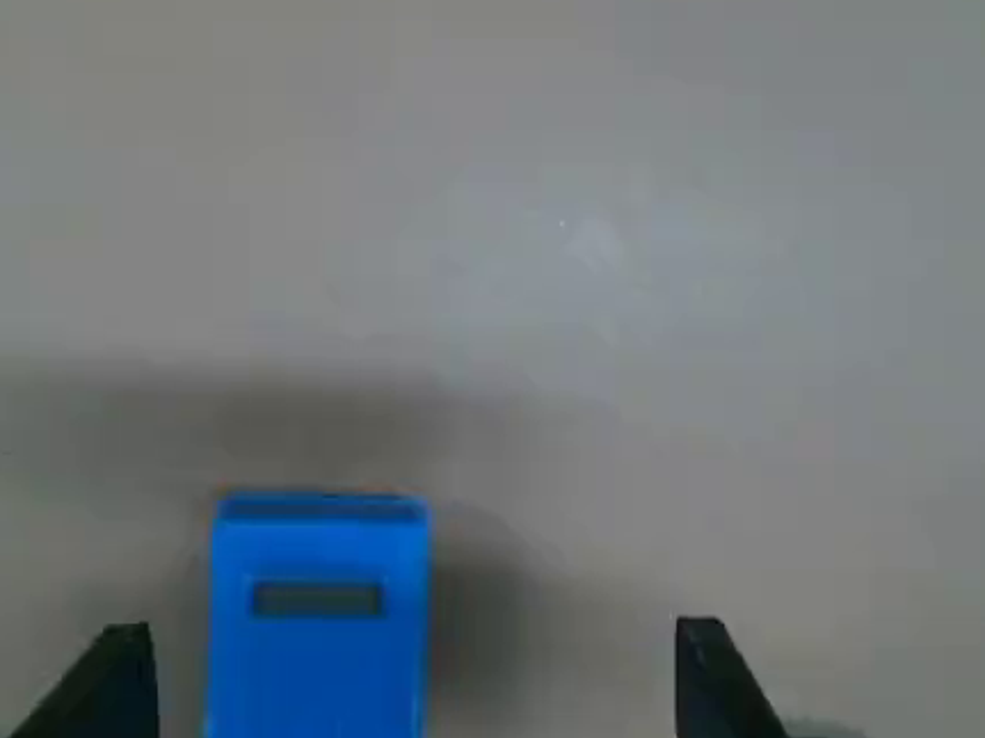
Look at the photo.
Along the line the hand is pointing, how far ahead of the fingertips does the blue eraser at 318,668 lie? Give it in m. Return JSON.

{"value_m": 0.050}

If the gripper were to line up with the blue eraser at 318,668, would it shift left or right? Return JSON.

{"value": "left"}

